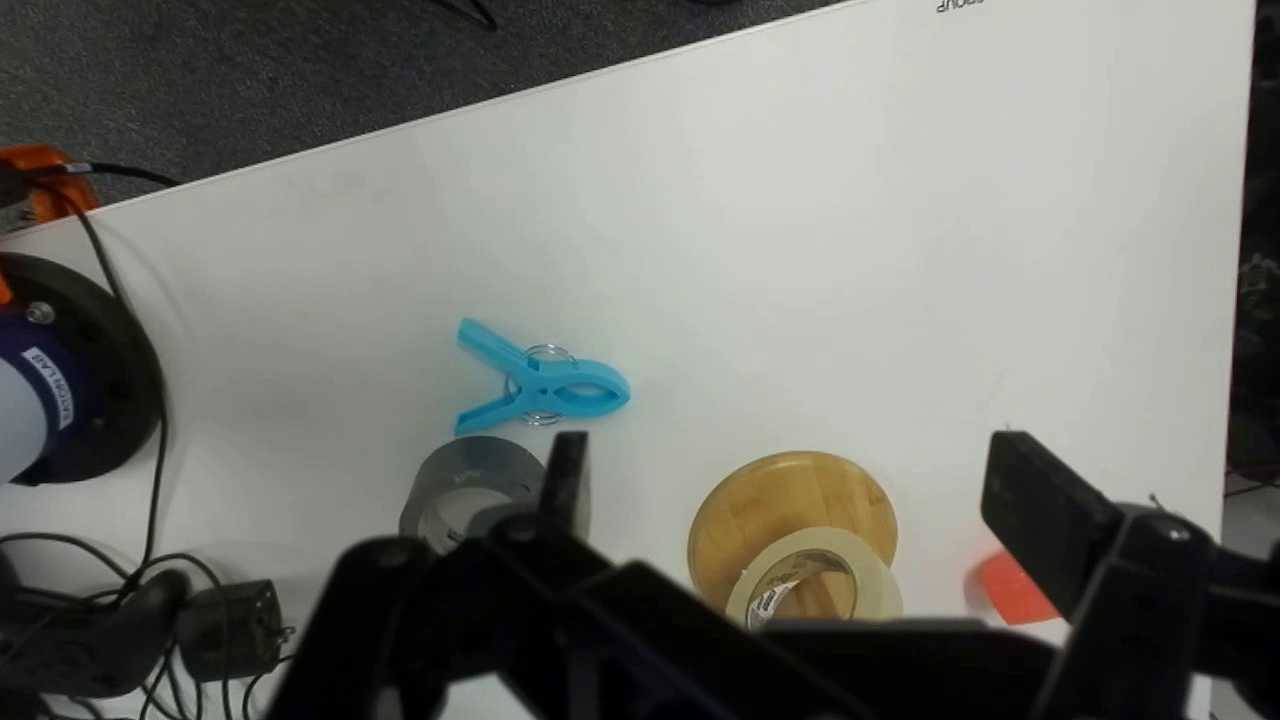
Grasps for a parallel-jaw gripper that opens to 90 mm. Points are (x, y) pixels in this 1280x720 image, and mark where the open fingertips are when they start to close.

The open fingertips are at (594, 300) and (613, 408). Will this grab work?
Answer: No

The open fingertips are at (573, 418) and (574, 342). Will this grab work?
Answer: Yes

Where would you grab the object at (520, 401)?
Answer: [[529, 417], [580, 346]]

